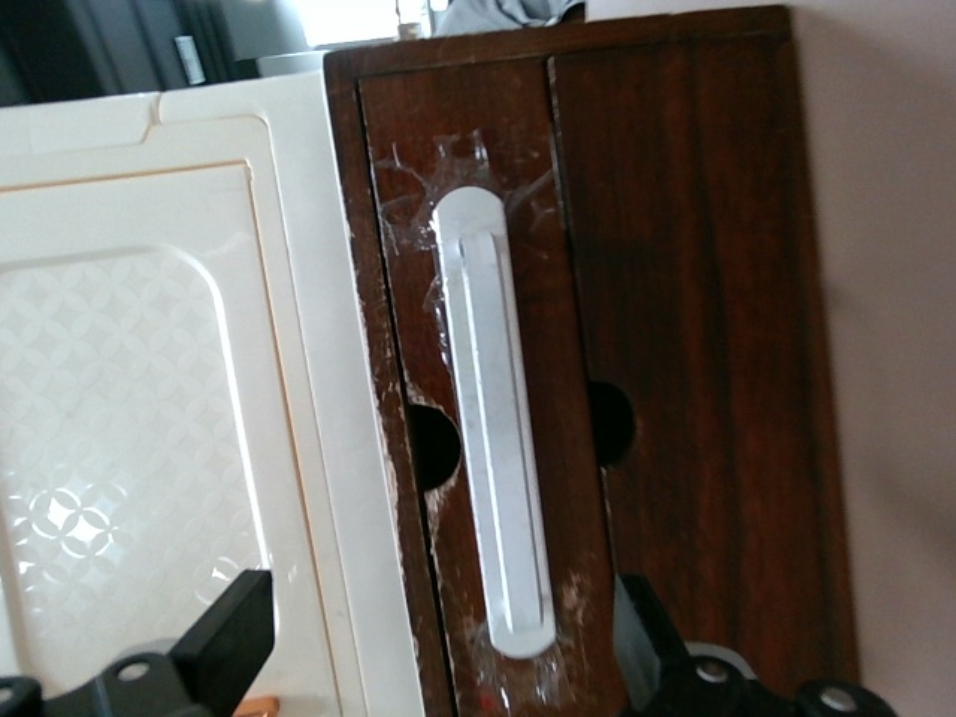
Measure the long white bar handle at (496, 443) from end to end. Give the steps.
True size ≈ 21.5 cm
Endpoints: (465, 187), (523, 657)
Size in the image = √((523 - 465)² + (657 - 187)²) = 474 px
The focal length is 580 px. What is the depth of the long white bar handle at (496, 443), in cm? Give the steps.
Distance = focal length × true size / size in the image = 580 × 21.5 / 474 = 26.3 cm
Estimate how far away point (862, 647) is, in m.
0.281
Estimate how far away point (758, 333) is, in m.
0.267
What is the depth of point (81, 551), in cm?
26.4
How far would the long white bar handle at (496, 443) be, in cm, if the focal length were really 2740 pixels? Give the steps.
Distance = focal length × true size / size in the image = 2740 × 21.5 / 474 = 124.3 cm
